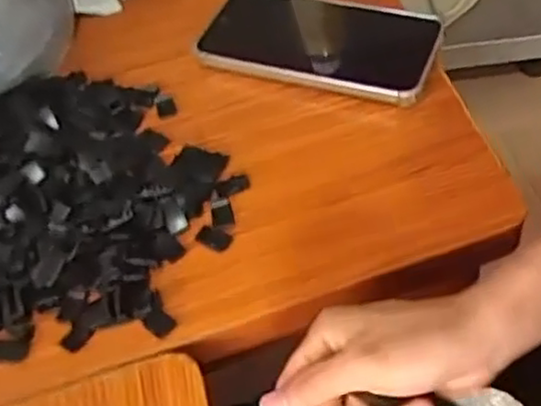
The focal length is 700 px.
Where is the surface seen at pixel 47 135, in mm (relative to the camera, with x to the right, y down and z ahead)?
(-142, -44, 470)

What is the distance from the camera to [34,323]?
0.40 meters

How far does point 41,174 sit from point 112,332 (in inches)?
4.65

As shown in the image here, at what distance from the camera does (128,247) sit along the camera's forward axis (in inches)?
16.27

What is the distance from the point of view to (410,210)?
41.0cm

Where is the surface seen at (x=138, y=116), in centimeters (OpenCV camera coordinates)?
(-8.9, -5.9, 48.8)

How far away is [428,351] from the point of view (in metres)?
0.32

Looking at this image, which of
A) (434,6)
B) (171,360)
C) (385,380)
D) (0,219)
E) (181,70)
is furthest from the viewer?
(434,6)

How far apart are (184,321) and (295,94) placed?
176mm

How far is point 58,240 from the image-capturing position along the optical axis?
0.41 m

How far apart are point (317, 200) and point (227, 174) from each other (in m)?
0.06

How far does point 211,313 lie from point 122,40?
9.89 inches

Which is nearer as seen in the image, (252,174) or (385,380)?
(385,380)

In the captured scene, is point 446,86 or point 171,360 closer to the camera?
point 171,360

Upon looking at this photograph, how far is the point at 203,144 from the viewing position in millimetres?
464

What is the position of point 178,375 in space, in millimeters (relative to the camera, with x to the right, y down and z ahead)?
(-46, 87, 373)

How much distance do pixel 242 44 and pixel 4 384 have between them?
0.36 m

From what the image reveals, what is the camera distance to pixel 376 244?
401 mm

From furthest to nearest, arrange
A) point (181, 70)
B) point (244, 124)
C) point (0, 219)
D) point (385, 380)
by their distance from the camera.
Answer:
1. point (181, 70)
2. point (244, 124)
3. point (0, 219)
4. point (385, 380)

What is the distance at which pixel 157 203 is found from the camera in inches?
16.82

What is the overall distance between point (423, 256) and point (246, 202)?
112 mm

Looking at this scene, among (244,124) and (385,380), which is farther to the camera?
(244,124)

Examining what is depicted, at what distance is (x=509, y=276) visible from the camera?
32.8cm
